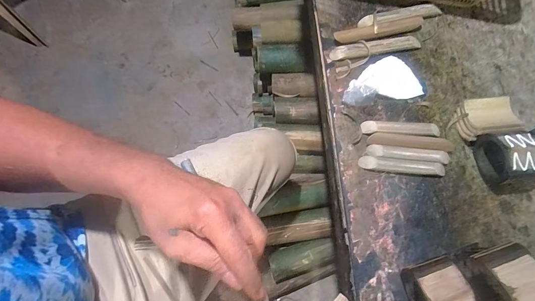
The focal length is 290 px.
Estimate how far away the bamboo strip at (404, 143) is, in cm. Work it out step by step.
Edge pixels: (368, 137), (453, 146)
Physical size ≈ 12.3 cm
Size in the image = √((453 − 368)² + (146 − 137)²) = 85 px
Depth = focal length × physical size / size in the image = 290 × 12.3 / 85 = 42.0 cm
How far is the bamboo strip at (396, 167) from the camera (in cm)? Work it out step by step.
Edge pixels: (358, 162), (445, 171)
Physical size ≈ 12.4 cm
Size in the image = √((445 − 358)² + (171 − 162)²) = 87 px
Depth = focal length × physical size / size in the image = 290 × 12.4 / 87 = 41.3 cm
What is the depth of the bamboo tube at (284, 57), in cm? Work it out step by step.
Edge pixels: (253, 59), (308, 57)
Physical size ≈ 15.8 cm
Size in the image = √((308 − 253)² + (59 − 57)²) = 55 px
Depth = focal length × physical size / size in the image = 290 × 15.8 / 55 = 83.3 cm
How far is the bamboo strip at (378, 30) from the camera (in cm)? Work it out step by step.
Edge pixels: (334, 39), (422, 23)
Physical size ≈ 15.1 cm
Size in the image = √((422 − 334)² + (39 − 23)²) = 89 px
Depth = focal length × physical size / size in the image = 290 × 15.1 / 89 = 49.2 cm
